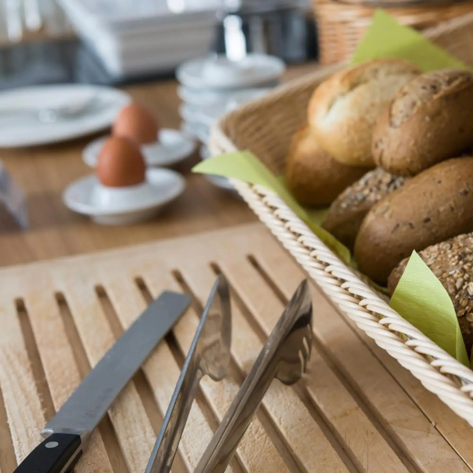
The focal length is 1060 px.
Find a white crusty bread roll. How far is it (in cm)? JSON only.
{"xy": [355, 106], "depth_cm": 84.4}
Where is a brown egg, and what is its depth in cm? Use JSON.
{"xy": [120, 163], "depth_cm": 94.9}
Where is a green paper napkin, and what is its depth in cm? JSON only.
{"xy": [277, 185], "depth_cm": 82.1}
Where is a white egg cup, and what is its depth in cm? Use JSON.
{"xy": [123, 197], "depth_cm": 96.0}
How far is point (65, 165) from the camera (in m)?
1.104
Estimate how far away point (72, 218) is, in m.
0.986
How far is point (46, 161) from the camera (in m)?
1.115
